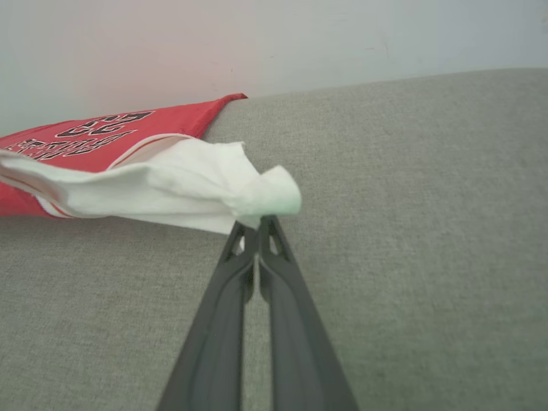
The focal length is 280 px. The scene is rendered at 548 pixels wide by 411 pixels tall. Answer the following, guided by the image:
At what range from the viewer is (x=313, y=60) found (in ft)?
1.399

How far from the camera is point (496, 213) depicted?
173 mm

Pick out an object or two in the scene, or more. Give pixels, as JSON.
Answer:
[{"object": "garment", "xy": [79, 137]}]

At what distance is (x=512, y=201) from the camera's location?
0.177 metres

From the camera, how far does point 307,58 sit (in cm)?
42.4

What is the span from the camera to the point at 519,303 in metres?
0.141

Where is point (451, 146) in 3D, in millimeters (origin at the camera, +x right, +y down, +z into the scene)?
(131, -44, 212)

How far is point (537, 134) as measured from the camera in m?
0.212

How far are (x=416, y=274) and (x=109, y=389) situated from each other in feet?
0.564

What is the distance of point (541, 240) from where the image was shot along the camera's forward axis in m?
0.159

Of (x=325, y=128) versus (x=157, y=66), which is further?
(x=157, y=66)

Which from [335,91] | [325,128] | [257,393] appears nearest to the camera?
[257,393]

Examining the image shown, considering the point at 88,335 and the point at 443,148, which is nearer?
the point at 88,335

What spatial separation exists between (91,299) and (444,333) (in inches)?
7.83

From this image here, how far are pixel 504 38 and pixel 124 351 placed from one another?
0.564 metres

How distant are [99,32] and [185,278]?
1.466 feet

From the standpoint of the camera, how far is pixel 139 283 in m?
0.170

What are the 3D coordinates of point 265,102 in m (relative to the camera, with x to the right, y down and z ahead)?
(-0.009, -0.112, 0.299)
